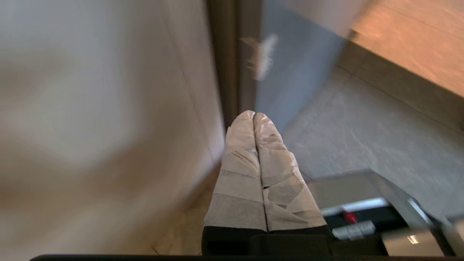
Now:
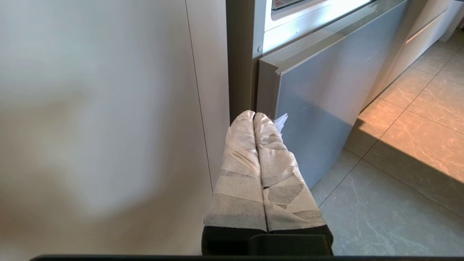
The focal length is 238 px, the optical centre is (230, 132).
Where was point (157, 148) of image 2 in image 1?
[128, 88]
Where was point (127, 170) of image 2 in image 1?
[98, 118]
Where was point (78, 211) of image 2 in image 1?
[55, 167]
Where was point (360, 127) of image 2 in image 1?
[352, 39]
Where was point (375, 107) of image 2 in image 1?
[371, 15]
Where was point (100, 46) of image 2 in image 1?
out of view
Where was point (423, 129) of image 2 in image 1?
[418, 36]
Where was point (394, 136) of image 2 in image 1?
[388, 46]
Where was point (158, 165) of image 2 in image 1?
[135, 107]
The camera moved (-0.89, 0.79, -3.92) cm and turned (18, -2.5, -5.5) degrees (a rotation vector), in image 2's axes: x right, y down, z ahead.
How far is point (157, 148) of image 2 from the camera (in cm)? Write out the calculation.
Same point in image 1: (128, 88)
Lens distortion: small
With the camera's turn undone = (128, 88) rotated by (-18, 2.5, 5.5) degrees = (142, 155)
Shift in x = 142 - 157 = -15 px
Pixels from centre = 142 - 230 = -88 px
Depth = (focal length * move right - pixels from centre * move ahead) / shift = (238 * (-0.89) - (-88) * (-3.92)) / (-15) = (-211.82 - 344.96) / (-15) = -556.78 / (-15) = 37.1 cm
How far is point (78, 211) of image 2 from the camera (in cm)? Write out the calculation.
Same point in image 1: (55, 167)
Lens distortion: small
With the camera's turn undone = (55, 167) rotated by (-18, 2.5, 5.5) degrees = (50, 229)
Shift in x = 50 - 78 = -28 px
Pixels from centre = 50 - 230 = -180 px
Depth = (focal length * move right - pixels from centre * move ahead) / shift = (238 * (-0.89) - (-180) * (-3.92)) / (-28) = (-211.82 - 705.6) / (-28) = -917.42 / (-28) = 32.8 cm
